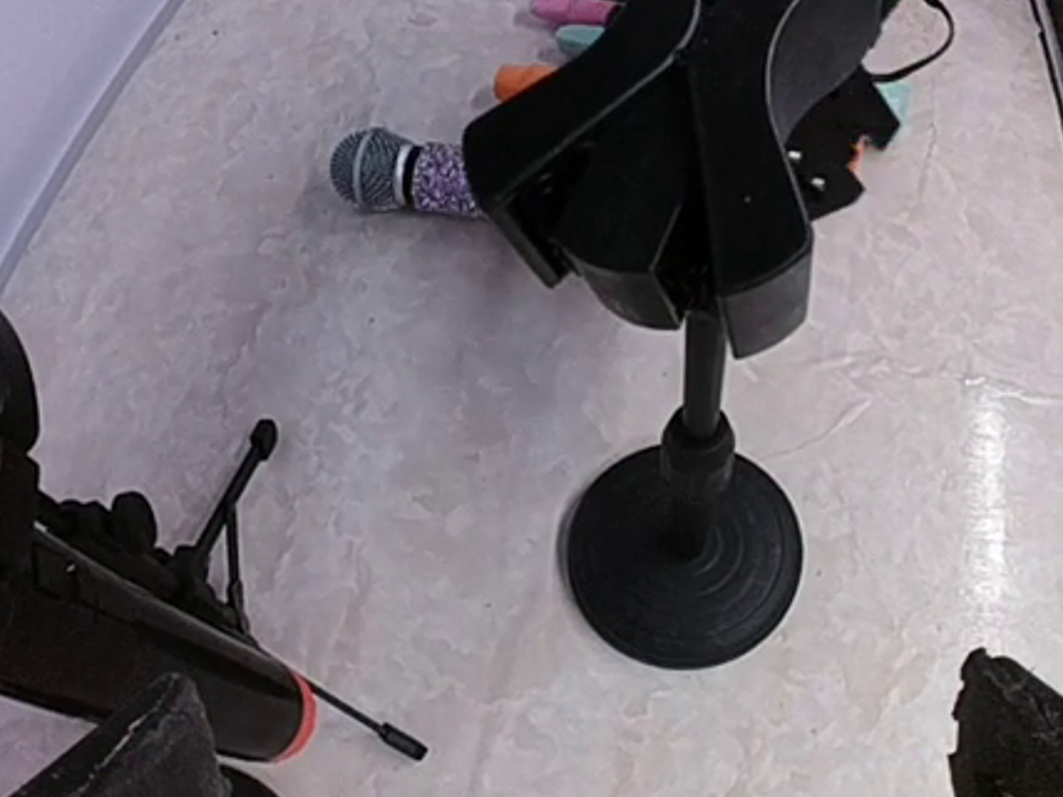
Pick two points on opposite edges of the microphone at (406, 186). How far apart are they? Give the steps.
Actual span ≈ 3.8 cm
Opposite edges: (405, 210), (410, 143)
Apparent span = sqrt((410 - 405)^2 + (210 - 143)^2) = 67 px
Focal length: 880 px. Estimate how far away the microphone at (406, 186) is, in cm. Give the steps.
Depth = focal length * actual span / apparent span = 880 * 3.8 / 67 = 49.9 cm
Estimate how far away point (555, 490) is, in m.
0.424
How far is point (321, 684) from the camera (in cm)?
37.7
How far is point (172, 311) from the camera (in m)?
0.503
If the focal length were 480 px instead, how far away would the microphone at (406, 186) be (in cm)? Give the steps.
Depth = focal length * actual span / apparent span = 480 * 3.8 / 67 = 27.2 cm
